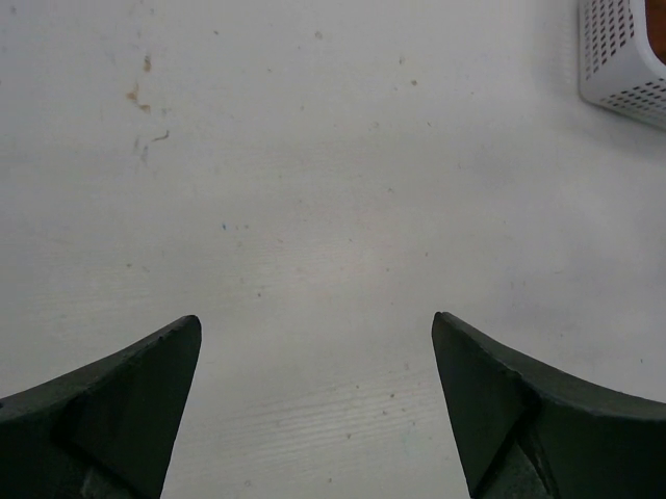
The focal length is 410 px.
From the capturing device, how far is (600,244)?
46.2 centimetres

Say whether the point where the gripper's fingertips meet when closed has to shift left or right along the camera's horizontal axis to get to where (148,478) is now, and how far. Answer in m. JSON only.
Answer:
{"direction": "left", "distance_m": 0.042}

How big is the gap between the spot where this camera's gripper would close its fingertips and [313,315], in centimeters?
19.9

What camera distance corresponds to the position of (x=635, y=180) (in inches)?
19.67

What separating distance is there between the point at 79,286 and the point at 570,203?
49.0 centimetres

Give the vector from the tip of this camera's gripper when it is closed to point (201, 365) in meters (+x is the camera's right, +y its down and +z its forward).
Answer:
(-0.098, 0.062, 0.162)

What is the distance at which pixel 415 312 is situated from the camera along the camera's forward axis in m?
0.37

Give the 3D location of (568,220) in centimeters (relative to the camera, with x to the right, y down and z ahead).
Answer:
(25.8, -3.6, 45.4)

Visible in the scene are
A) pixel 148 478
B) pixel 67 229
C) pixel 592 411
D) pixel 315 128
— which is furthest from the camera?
pixel 315 128

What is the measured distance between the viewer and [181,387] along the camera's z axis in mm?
128

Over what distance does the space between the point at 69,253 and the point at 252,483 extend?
8.71 inches

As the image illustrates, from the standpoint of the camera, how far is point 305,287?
347mm

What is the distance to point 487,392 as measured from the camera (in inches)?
3.84

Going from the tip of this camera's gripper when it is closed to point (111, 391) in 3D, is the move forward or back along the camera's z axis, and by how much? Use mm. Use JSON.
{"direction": "back", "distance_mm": 60}

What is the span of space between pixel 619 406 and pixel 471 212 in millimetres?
366

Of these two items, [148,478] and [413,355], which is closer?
[148,478]

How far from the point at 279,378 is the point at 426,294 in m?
0.15

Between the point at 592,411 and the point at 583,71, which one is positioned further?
the point at 583,71

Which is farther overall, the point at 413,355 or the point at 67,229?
the point at 413,355

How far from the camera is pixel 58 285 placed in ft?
0.96

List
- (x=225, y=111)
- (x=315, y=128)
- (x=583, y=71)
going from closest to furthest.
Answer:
(x=225, y=111), (x=315, y=128), (x=583, y=71)

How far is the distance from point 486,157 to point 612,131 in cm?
20.3

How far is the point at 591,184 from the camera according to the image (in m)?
0.47

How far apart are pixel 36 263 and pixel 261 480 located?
232 millimetres

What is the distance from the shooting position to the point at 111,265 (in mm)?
305

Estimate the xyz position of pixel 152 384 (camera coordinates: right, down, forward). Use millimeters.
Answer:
(-50, 35, 107)

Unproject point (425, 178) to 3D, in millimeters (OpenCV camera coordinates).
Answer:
(85, -74, 405)
